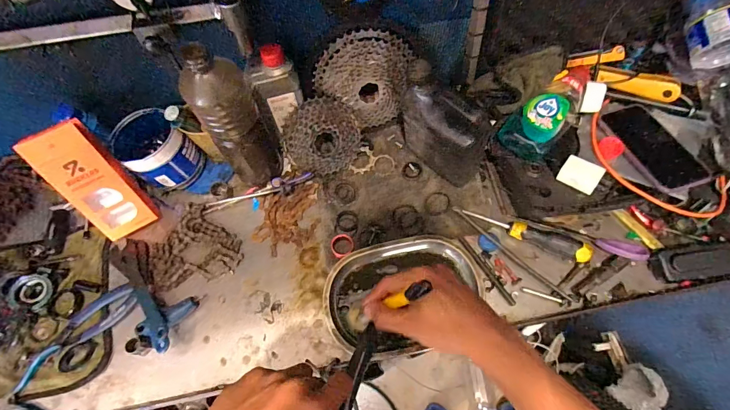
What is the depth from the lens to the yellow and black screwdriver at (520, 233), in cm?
55.6
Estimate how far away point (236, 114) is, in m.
0.48
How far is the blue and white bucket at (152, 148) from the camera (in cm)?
59.0
